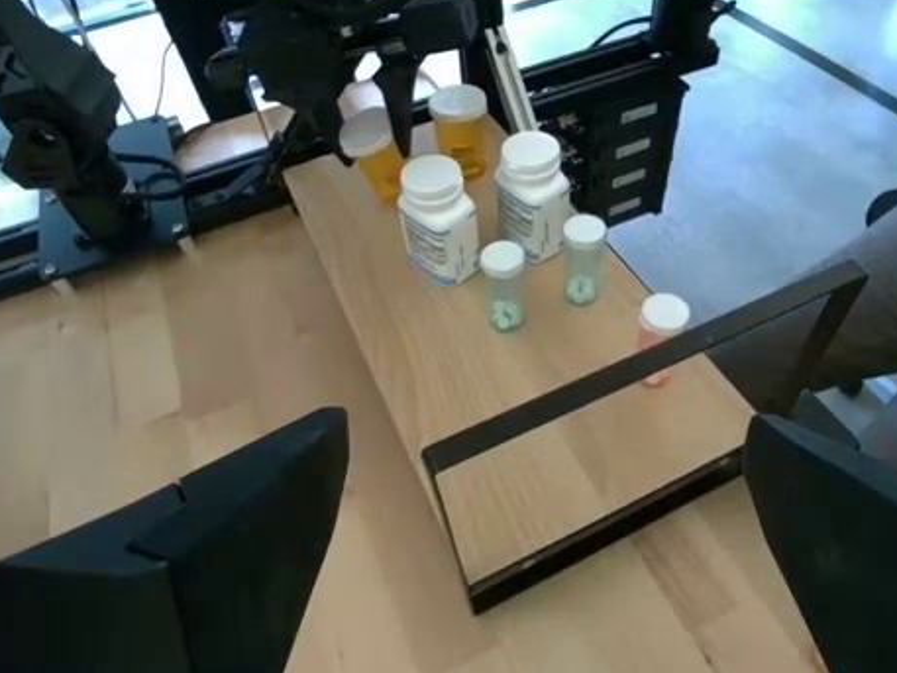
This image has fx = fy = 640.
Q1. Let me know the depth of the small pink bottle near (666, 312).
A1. 353 mm

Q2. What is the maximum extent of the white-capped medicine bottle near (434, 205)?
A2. 89 mm

